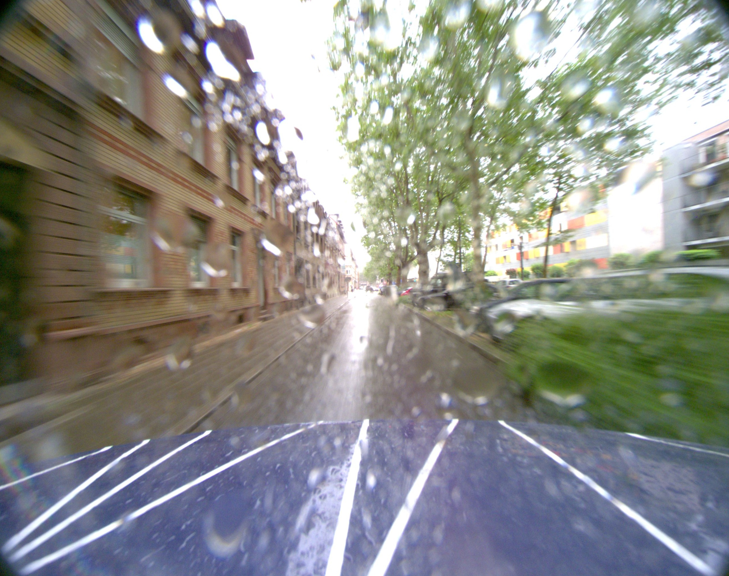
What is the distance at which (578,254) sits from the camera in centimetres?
3360

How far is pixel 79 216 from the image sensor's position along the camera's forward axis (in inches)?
161

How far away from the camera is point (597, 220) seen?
100 ft

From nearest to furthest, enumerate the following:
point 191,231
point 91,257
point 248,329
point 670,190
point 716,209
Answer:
1. point 91,257
2. point 191,231
3. point 248,329
4. point 716,209
5. point 670,190

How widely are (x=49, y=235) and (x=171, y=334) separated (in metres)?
2.95

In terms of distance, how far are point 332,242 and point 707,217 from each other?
116 ft

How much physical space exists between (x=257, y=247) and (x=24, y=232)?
8.35 m

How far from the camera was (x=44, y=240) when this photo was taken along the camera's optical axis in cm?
366

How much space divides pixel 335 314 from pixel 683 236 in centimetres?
2886

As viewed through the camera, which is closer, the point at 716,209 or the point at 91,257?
the point at 91,257

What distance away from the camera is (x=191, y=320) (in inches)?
264

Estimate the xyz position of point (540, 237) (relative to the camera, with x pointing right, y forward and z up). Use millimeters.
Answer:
(27491, 40945, 7938)

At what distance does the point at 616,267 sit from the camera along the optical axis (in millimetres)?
24581

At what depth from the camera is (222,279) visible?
8385 millimetres

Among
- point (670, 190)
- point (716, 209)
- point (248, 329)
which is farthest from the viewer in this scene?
point (670, 190)

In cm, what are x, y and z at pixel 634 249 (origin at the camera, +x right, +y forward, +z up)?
(2999, 2898, 430)

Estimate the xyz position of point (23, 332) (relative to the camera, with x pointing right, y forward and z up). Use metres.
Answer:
(-4.74, 3.70, -0.62)

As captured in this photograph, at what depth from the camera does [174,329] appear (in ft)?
20.1

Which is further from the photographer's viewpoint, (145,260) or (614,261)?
(614,261)

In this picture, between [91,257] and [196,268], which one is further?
[196,268]

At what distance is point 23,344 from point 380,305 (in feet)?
56.3

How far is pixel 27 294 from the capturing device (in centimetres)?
359

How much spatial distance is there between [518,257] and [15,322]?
53.6 metres
